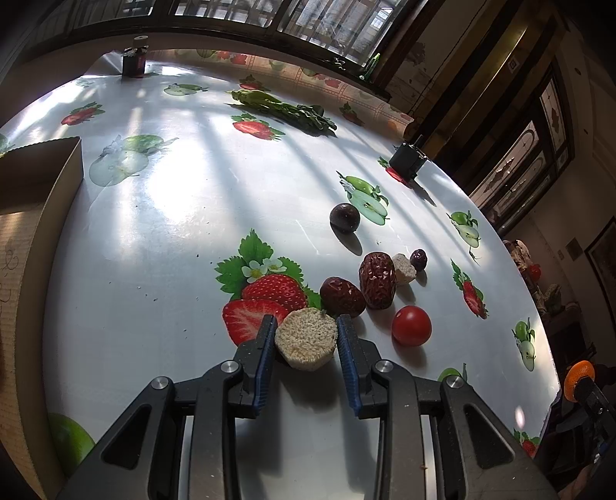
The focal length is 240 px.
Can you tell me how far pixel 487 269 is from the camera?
0.34 meters

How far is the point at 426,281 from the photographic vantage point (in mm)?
226

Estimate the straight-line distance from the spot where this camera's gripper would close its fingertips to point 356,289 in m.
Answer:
0.04

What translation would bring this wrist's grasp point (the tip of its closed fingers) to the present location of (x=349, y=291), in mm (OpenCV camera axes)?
(27, -14, 17)

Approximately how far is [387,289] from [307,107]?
0.34 meters

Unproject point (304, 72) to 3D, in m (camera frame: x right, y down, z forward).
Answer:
(-0.006, -0.466, 0.455)

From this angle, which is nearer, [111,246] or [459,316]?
[111,246]

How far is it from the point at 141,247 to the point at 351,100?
0.63 metres

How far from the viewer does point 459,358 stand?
0.585 feet

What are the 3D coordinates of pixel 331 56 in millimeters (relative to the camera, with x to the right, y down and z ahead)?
(134, -1106, 935)

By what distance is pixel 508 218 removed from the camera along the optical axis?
2751mm

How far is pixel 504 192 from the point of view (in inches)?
87.14

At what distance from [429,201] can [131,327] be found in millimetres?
463

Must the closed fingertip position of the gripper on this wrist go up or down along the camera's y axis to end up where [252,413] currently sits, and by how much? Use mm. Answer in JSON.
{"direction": "down", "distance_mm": 17}

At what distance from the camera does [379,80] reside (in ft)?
3.35

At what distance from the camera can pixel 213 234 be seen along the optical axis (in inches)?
5.90

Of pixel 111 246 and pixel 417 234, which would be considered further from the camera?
pixel 417 234

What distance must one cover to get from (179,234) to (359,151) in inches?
13.79

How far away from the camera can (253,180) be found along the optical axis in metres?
0.20

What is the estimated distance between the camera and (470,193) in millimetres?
2145

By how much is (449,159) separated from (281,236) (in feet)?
4.78

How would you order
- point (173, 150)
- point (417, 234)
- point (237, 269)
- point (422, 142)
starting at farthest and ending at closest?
point (422, 142), point (417, 234), point (173, 150), point (237, 269)

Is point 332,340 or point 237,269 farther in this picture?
point 237,269

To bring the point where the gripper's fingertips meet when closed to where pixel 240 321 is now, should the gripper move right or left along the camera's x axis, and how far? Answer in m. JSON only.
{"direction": "left", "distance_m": 0.037}

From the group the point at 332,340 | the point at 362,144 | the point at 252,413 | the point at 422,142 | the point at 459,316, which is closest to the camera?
the point at 252,413

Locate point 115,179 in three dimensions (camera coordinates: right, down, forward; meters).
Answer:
(-0.156, -0.065, 0.137)

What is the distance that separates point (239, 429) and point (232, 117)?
13.66 inches
